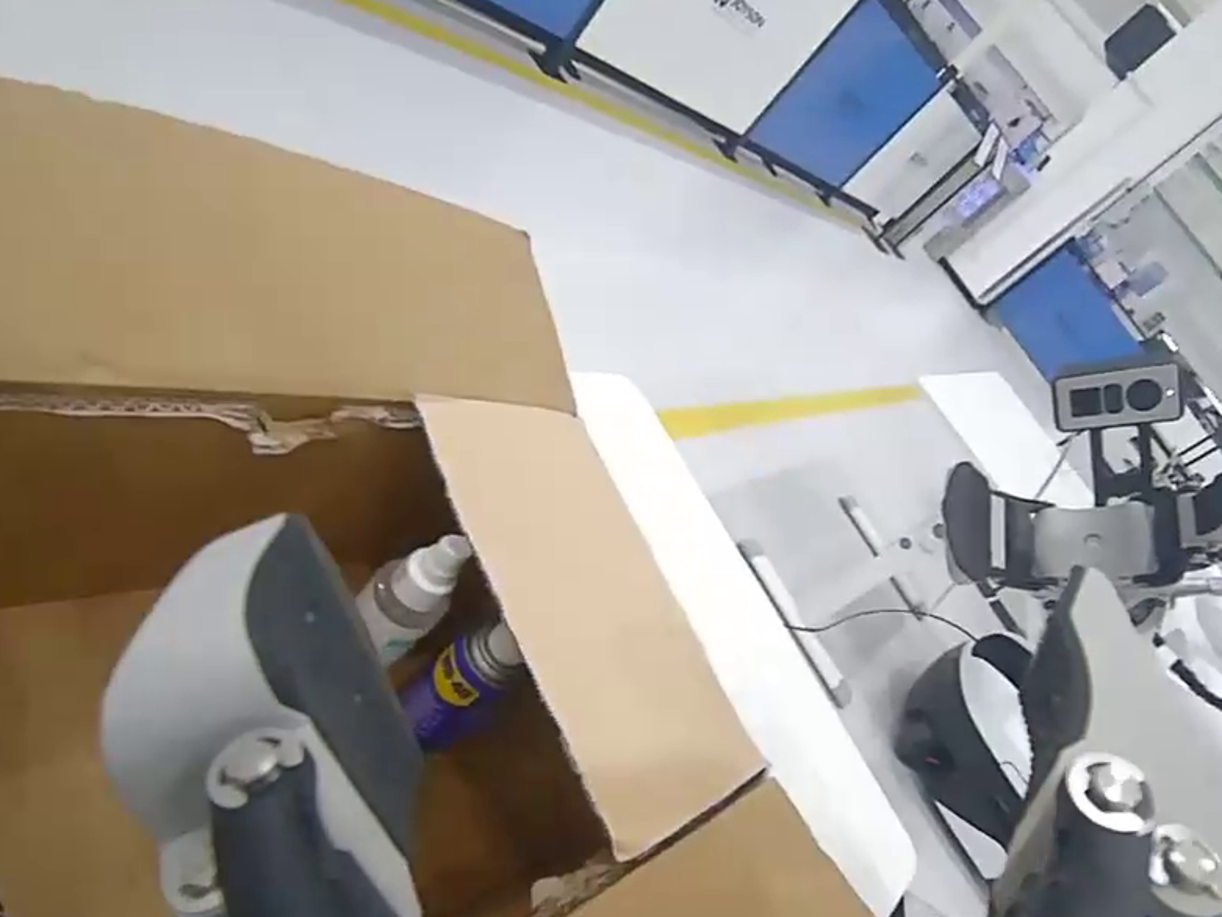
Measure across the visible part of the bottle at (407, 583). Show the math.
True size: about 3.7 cm
Edge pixels: (388, 563), (440, 619)
Apparent size = sqrt((440 - 388)^2 + (619 - 563)^2) = 76 px
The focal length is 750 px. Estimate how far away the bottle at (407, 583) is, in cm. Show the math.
Depth = focal length * true size / apparent size = 750 * 3.7 / 76 = 36.5 cm
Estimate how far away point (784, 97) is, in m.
3.796
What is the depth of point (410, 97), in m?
2.085
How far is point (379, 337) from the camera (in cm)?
34.7
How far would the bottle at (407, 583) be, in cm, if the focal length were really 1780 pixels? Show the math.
Depth = focal length * true size / apparent size = 1780 * 3.7 / 76 = 86.7 cm
